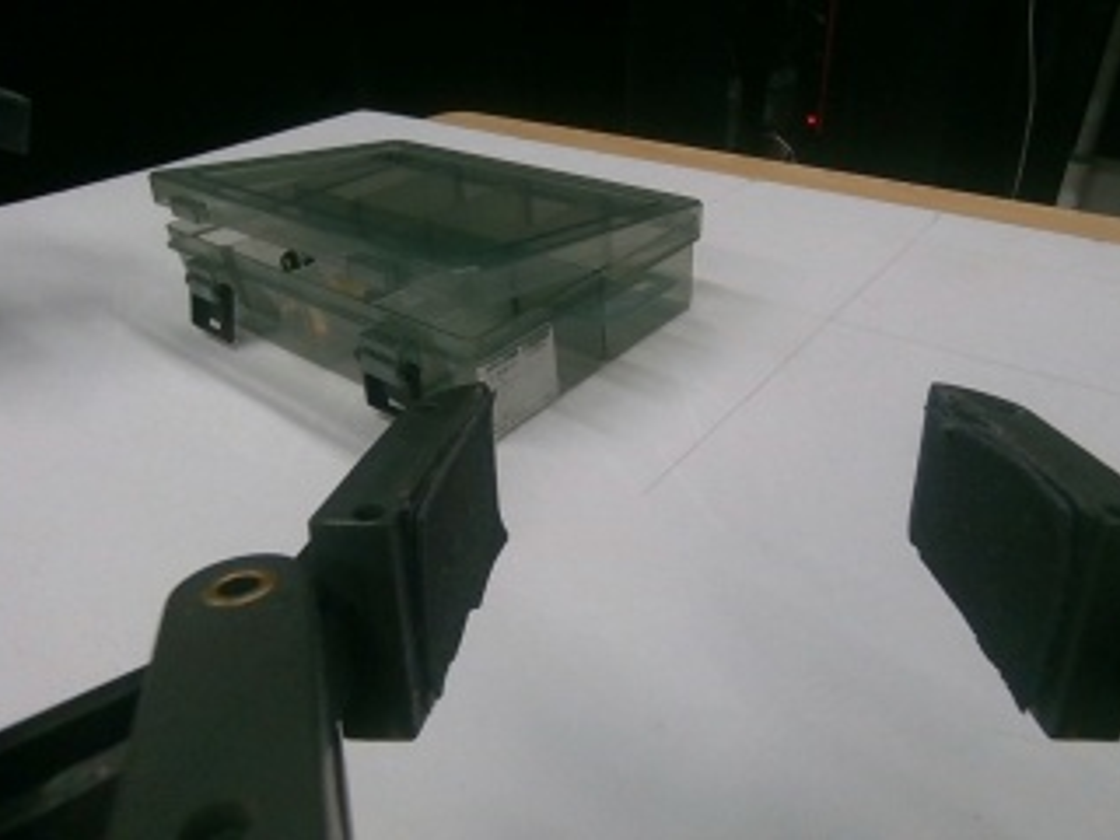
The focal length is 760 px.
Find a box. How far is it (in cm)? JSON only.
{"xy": [432, 267], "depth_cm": 22.9}
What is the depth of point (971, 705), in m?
0.171
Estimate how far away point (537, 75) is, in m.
1.361
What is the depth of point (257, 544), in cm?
22.0
